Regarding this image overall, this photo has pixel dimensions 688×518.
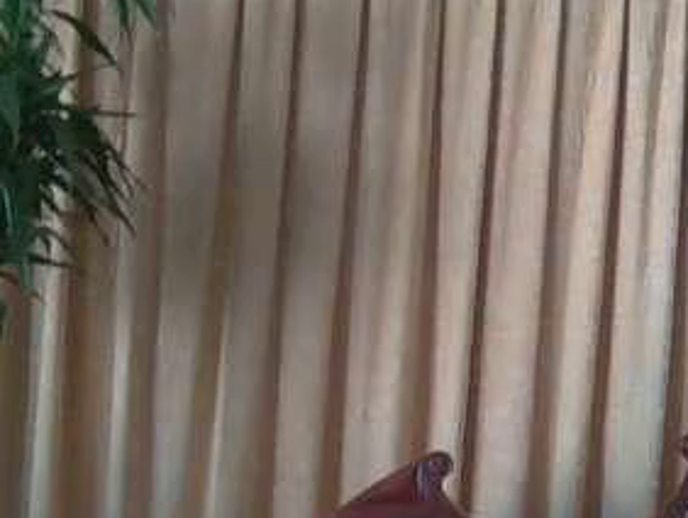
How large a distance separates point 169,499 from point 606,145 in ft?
4.962

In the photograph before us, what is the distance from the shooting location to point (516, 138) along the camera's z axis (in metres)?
2.616

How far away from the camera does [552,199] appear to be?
2.588m

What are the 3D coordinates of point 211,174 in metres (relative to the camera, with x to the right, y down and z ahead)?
(-0.340, -0.214, 2.693)

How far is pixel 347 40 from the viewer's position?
269.7 cm

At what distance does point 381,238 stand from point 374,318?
217 millimetres

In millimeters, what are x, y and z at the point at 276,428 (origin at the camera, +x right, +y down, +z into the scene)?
(-180, 459, 2629)

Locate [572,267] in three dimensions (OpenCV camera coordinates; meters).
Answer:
(0.612, 0.019, 2.561)

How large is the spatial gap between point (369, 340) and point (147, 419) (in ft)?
2.036

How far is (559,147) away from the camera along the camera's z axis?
2.604 metres

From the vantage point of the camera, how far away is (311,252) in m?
2.654

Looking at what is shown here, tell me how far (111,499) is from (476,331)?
1063mm

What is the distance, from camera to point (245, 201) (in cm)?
268.1

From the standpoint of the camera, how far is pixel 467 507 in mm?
2539

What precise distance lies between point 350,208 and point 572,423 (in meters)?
0.831

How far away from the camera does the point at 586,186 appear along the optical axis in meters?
2.584

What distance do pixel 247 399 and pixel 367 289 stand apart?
437mm

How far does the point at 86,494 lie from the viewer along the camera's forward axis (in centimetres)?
263.2
